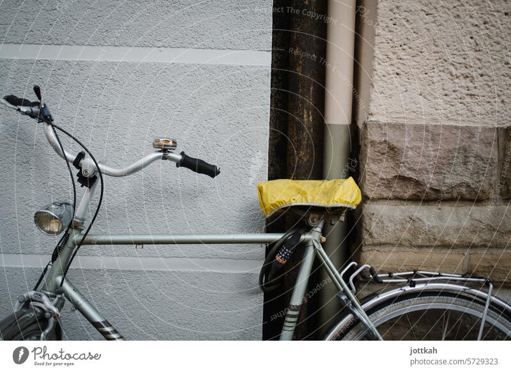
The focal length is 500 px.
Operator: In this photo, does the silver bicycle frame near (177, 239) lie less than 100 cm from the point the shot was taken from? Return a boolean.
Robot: False
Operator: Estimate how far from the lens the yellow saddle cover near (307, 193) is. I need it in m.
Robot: 1.387 m
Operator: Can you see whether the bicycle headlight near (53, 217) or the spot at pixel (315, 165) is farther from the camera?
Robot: The spot at pixel (315, 165)
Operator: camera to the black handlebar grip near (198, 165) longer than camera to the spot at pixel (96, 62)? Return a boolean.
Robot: False
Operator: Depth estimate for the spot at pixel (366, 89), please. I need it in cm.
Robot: 156.0 cm
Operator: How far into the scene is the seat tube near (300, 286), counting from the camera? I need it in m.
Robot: 1.451 m
